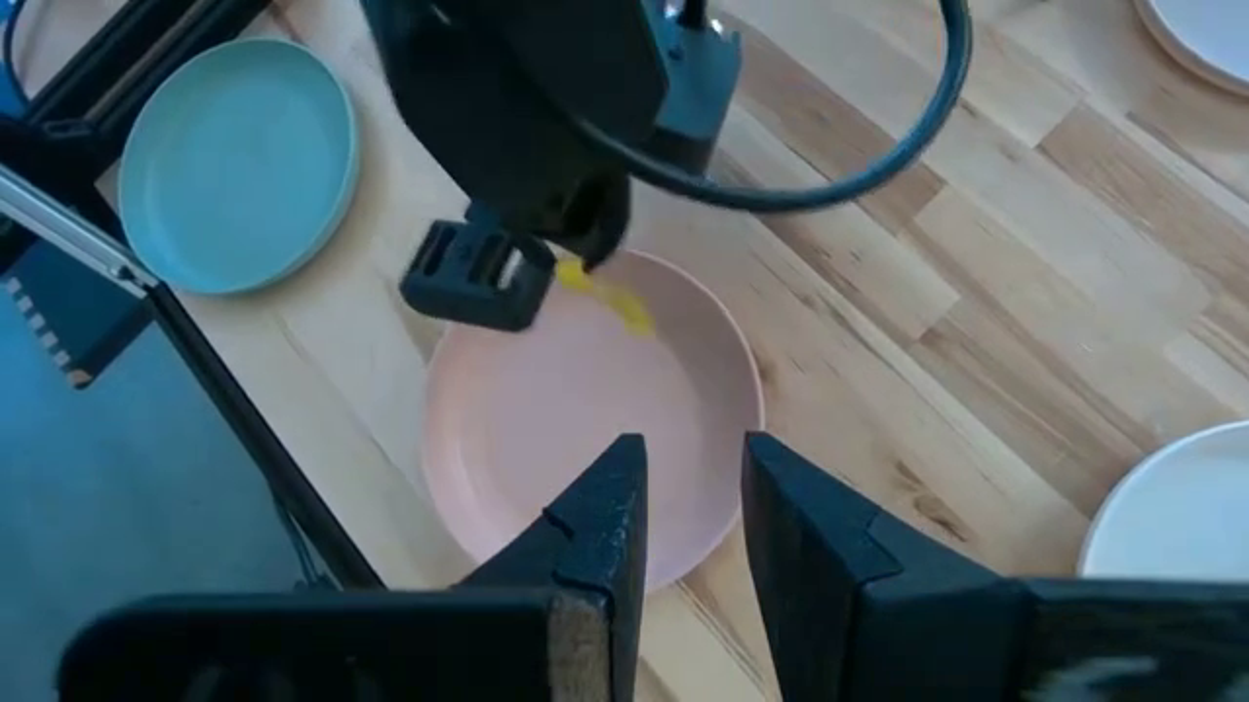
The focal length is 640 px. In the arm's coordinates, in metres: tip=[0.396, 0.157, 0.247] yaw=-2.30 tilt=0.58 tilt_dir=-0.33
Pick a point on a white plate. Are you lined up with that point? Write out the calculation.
White plate: at (1168, 535)
Where the gripper would land: (771, 459)
Gap right in the picture ≈ 0.189 m
Gap up in the picture ≈ -0.036 m
Picture right, in the arm's axes = (cos(yaw), sin(yaw)) = (cos(-2.30), sin(-2.30)) = (-0.666, -0.746)
Picture up, in the arm's axes = (-sin(yaw), cos(yaw)) = (0.746, -0.666)
Move = gap right × picture right + gap up × picture up = 0.189 × (-0.666, -0.746) + (-0.036) × (0.746, -0.666) = (-0.153, -0.117) m
Target = tip + move = (0.396, 0.157) + (-0.153, -0.117) = (0.243, 0.040) m
Length of the move = √((-0.153)² + (-0.117)²) = 0.193 m
Lined up (within 0.02 m)? 0.193 ≥ 0.02, so no
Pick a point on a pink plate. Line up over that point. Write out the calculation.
Pink plate: at (543, 390)
Where the gripper would land: (771, 459)
Gap right in the picture ≈ -0.134 m
Gap up in the picture ≈ 0.042 m
Picture right, in the arm's axes = (cos(yaw), sin(yaw)) = (cos(-2.30), sin(-2.30)) = (-0.666, -0.746)
Picture up, in the arm's axes = (-sin(yaw), cos(yaw)) = (0.746, -0.666)
Move = gap right × picture right + gap up × picture up = -0.134 × (-0.666, -0.746) + 0.042 × (0.746, -0.666) = (0.121, 0.072) m
Target = tip + move = (0.396, 0.157) + (0.121, 0.072) = (0.517, 0.229) m
Length of the move = √(0.121² + 0.072²) = 0.141 m
Lined up already (within 0.02 m)? 0.141 ≥ 0.02, so no
